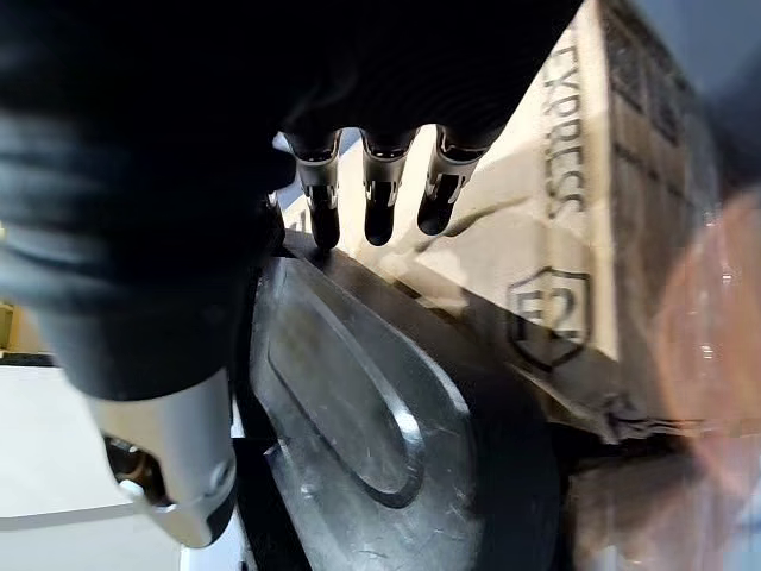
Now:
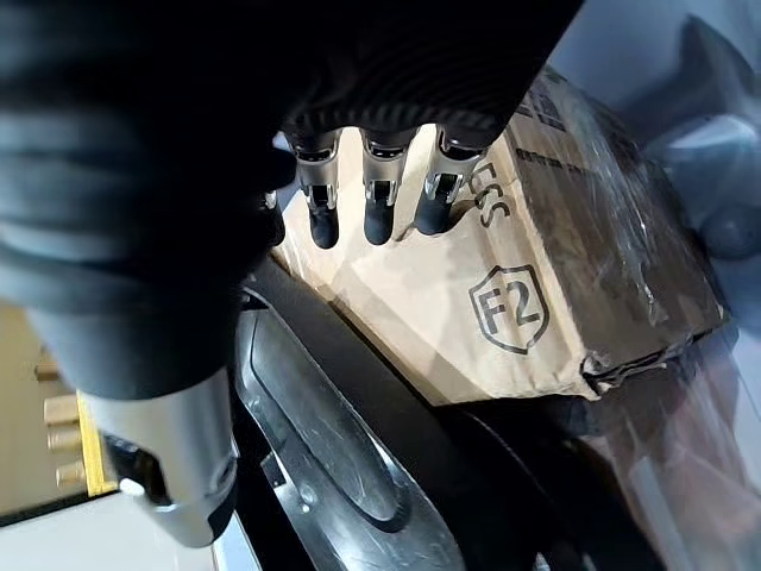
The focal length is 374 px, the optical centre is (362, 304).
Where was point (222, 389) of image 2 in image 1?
on the gripper
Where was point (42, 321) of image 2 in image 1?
on the gripper
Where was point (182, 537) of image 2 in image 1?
on the gripper
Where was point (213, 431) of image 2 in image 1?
on the gripper
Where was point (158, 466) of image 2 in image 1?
on the gripper
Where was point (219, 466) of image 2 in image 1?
on the gripper
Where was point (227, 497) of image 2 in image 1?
on the gripper
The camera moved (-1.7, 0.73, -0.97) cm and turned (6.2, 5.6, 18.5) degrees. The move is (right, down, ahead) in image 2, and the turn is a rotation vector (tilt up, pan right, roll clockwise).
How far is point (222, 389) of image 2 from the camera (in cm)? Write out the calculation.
Match in image 1: it moves with the camera, so can't triangulate
Depth by eye ≈ 9.2 cm
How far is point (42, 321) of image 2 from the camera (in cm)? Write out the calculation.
Match in image 1: it moves with the camera, so can't triangulate
Depth by eye ≈ 6.8 cm
